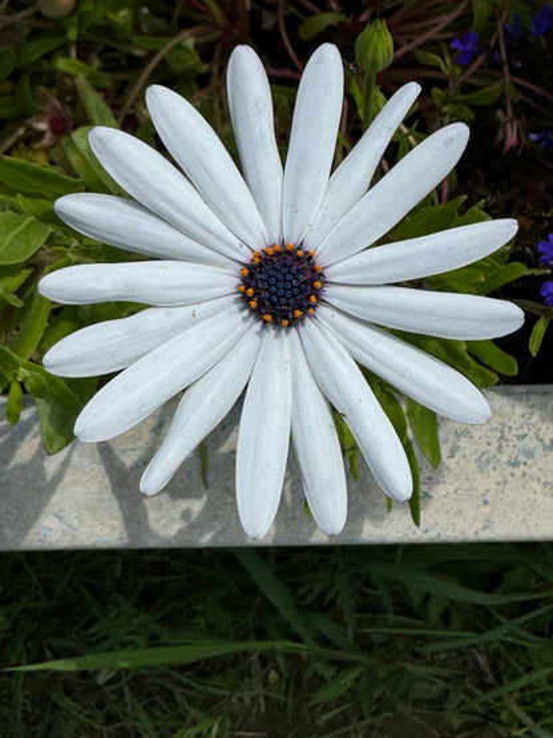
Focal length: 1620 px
Check whether the width of the flower disc floret seen at column 282, row 283 is under 3 centimeters. True or false?
=> true
Need the white petal seen at column 263, row 436's length. In centimeters, please.
=> roughly 3.1 centimeters
Tell me the width of the white daisy flower seen at column 271, row 287 in the real world. In centimeters, please.
=> roughly 7.1 centimeters
How much jaw opening does the white petal seen at column 263, row 436 require in centimeters?
=> roughly 0.7 centimeters
Along the viewing direction, how far away is the white daisy flower seen at column 271, row 287 in centimeters?
=> roughly 23.9 centimeters
